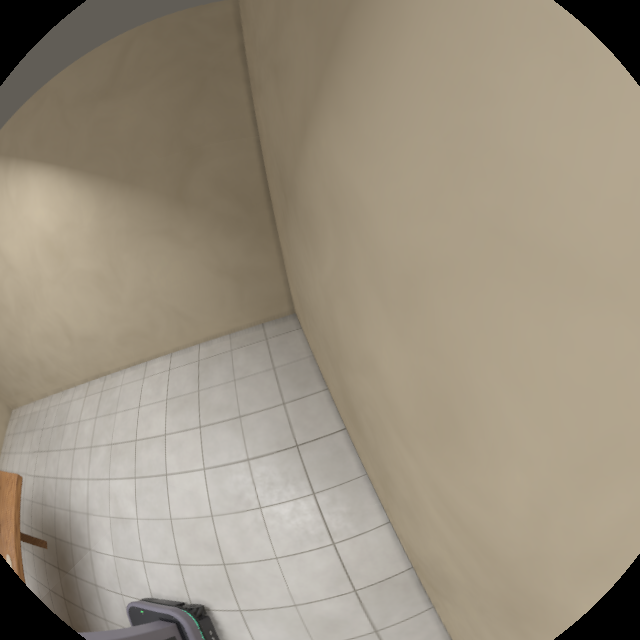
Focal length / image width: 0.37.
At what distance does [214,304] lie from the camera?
1724mm

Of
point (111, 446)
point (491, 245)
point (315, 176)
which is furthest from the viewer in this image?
point (111, 446)

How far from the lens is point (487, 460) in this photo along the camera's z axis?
204 mm

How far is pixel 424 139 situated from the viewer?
168 mm

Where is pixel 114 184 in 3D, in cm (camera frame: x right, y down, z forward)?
(-125.6, -82.8, 90.1)

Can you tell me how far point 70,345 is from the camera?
1.340 metres

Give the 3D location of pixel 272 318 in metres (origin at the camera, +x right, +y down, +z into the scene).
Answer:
(-0.405, -0.013, 2.008)

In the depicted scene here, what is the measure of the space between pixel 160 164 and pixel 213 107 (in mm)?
453

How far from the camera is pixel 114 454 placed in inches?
44.11

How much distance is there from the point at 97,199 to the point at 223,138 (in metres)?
0.901

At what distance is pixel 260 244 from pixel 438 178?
60.12 inches

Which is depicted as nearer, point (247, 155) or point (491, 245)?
point (491, 245)

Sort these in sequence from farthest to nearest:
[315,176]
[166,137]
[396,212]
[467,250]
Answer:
[166,137] > [315,176] > [396,212] > [467,250]

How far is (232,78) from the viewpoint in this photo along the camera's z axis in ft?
2.569

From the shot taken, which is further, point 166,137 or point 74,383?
point 74,383

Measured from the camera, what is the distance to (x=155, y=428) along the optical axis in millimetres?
1313

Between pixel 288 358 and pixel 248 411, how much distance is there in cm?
48.4

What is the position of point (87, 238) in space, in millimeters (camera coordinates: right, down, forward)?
(-1573, -551, 996)

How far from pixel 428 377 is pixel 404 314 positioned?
0.099m

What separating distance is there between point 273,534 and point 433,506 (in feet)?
3.144

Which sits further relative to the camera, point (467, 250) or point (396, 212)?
point (396, 212)

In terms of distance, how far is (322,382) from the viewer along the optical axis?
60.04 inches

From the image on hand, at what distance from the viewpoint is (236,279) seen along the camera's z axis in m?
1.663
